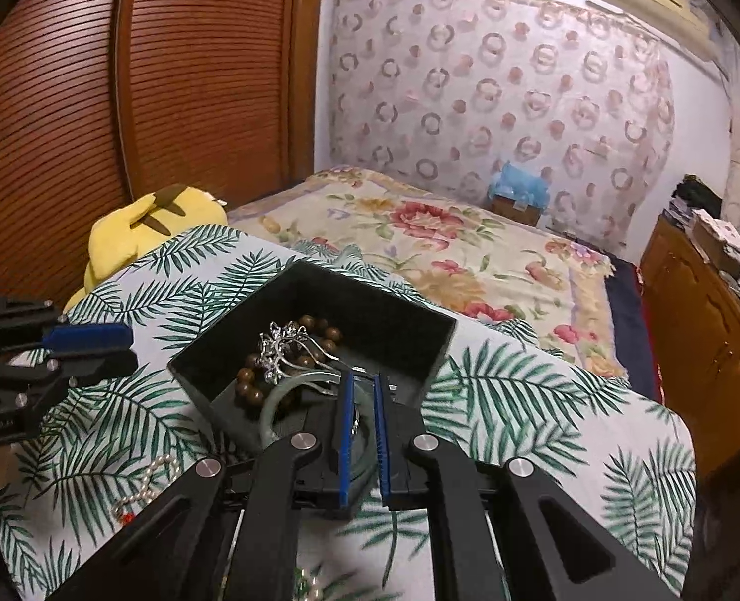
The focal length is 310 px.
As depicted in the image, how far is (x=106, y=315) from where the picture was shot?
24.4 centimetres

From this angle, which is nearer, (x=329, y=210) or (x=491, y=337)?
(x=491, y=337)

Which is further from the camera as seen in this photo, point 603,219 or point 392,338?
point 603,219

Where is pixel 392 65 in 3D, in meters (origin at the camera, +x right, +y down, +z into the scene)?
(0.154, -1.528, 1.561)

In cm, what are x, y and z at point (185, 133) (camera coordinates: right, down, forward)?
(-57.8, -53.1, 73.2)

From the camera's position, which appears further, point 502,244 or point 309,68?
point 309,68

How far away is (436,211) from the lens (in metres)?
1.153

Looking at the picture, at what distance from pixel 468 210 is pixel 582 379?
1086mm

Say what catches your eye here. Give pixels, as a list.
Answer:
- jade bangle (286, 398)

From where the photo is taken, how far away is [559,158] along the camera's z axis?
146.0cm

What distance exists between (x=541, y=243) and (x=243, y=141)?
119.8cm

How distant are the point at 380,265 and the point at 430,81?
150.5cm

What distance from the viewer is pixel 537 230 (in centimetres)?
112.0

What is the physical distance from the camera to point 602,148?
1.259 metres

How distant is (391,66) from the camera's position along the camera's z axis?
1.566m

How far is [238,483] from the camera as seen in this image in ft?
0.211

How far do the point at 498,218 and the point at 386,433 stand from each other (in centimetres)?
125.3

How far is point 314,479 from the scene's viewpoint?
0.067m
